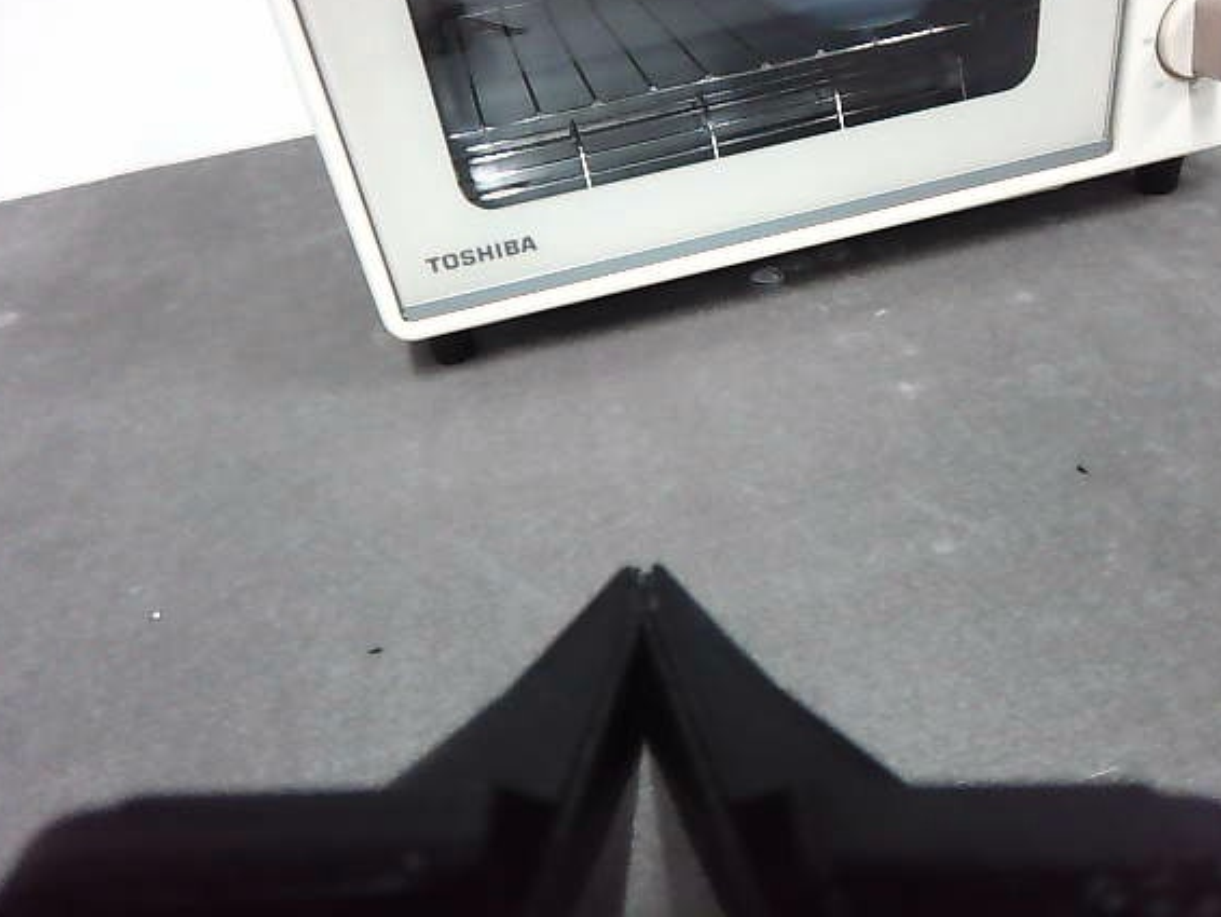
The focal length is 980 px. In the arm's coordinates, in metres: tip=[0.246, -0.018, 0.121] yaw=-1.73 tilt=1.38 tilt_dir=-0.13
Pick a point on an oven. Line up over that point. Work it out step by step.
Oven: at (958, 44)
Going straight down, the gripper lands: below the image
Offset right in the image ≈ 0.115 m
Offset up in the image ≈ 0.284 m
Image right, in the arm's axes = (cos(yaw), sin(yaw)) = (cos(-1.73), sin(-1.73)) = (-0.159, -0.987)
Image up, in the arm's axes = (-sin(yaw), cos(yaw)) = (0.987, -0.159)
Move = offset right × image right + offset up × image up = 0.115 × (-0.159, -0.987) + 0.284 × (0.987, -0.159) = (0.262, -0.159) m
New position = tip + move = (0.246, -0.018) + (0.262, -0.159) = (0.508, -0.177) m
Distance to move = √(0.262² + (-0.159)²) = 0.306 m
Already lined up (within 0.02 m)? 0.306 ≥ 0.02, so no
